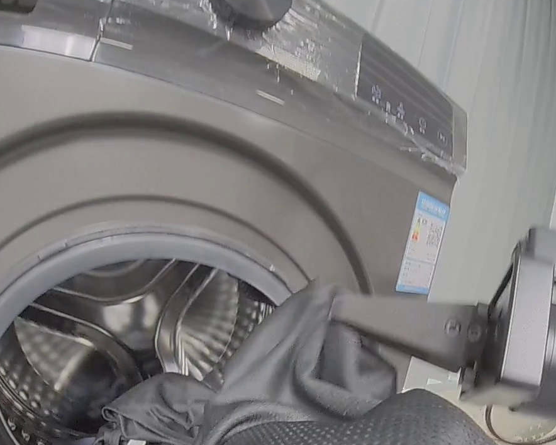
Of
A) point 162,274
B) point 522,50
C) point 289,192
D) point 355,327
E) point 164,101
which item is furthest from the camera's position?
point 522,50

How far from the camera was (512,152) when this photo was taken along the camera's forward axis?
1.46 m

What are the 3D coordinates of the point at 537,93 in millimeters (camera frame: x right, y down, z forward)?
(1487, -883, 1564)

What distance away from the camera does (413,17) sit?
3.375 feet

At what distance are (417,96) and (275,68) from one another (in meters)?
0.17

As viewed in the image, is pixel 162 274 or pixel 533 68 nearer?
pixel 162 274

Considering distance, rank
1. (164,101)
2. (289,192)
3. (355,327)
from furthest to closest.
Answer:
(289,192) > (164,101) > (355,327)

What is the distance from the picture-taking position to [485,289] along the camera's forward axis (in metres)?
1.49

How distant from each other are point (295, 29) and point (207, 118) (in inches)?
3.93

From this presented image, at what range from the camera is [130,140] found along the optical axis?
220mm

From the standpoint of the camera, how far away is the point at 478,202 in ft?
4.41

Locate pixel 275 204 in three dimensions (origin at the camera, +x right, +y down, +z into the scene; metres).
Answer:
(-0.002, -0.014, 0.272)

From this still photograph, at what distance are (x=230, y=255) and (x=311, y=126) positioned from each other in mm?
120

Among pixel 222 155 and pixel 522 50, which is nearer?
pixel 222 155

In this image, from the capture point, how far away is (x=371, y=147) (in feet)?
0.98

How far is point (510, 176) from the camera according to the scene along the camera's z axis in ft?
4.83

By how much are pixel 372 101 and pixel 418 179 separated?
103mm

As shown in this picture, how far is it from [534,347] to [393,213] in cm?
24.5

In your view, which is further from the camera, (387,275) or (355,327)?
(387,275)

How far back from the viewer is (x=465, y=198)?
129.0 cm

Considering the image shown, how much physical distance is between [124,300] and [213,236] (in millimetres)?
321

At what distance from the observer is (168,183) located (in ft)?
0.77

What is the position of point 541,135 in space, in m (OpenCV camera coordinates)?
(1.593, -0.650, 1.644)
